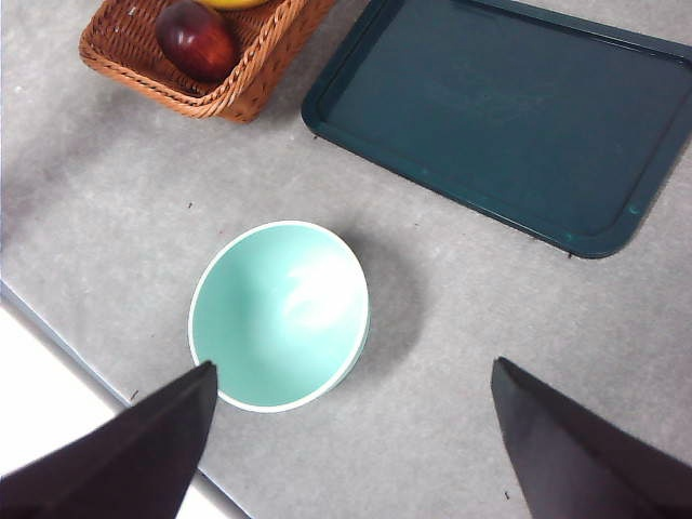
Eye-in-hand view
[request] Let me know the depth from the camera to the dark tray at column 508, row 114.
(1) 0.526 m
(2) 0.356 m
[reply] 2
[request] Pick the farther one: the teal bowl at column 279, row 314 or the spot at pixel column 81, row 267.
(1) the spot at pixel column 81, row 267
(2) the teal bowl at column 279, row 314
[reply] 1
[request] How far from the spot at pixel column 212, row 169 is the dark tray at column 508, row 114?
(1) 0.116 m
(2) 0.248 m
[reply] 2
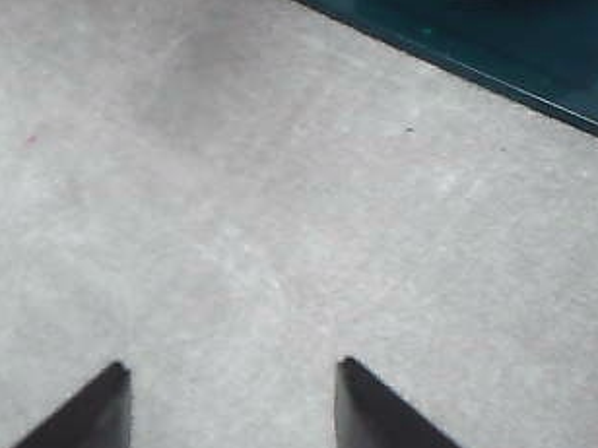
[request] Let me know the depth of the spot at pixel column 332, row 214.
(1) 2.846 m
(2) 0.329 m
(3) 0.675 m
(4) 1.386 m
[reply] 2
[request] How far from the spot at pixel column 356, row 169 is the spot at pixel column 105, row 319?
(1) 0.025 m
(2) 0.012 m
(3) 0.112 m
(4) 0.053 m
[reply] 3
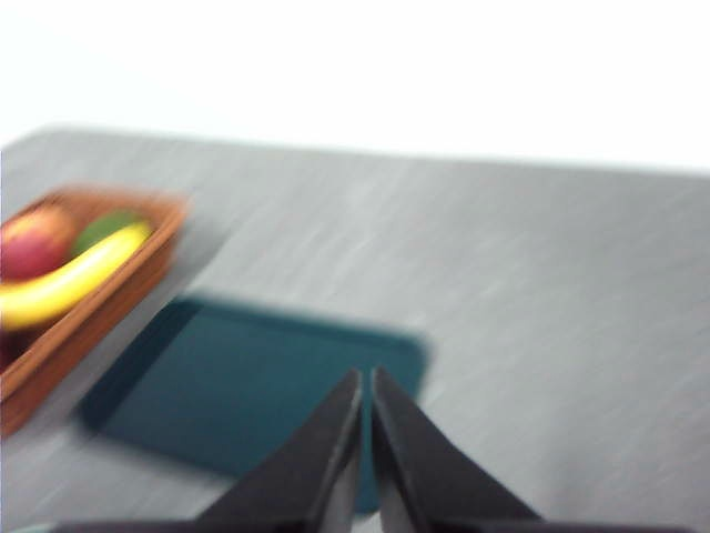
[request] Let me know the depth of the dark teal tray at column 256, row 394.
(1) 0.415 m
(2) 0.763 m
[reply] 1
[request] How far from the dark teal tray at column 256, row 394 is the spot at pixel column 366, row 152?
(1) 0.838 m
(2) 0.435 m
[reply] 2
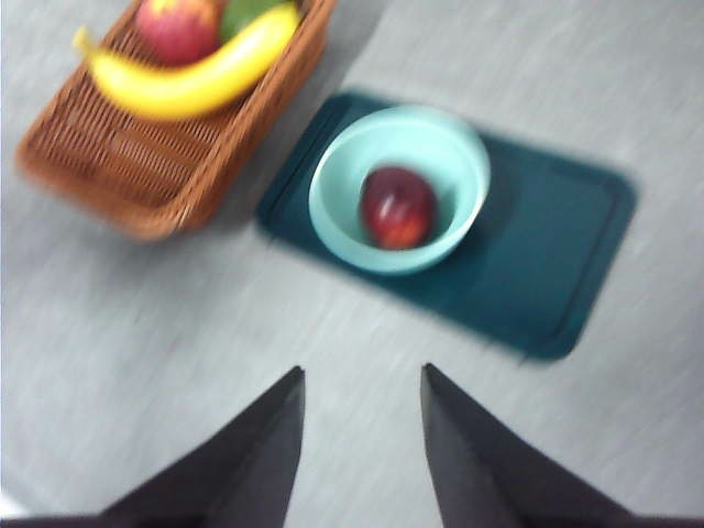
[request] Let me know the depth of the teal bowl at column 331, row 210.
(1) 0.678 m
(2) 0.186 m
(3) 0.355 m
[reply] 3
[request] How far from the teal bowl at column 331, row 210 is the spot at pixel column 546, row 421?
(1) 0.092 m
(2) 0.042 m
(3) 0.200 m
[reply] 3
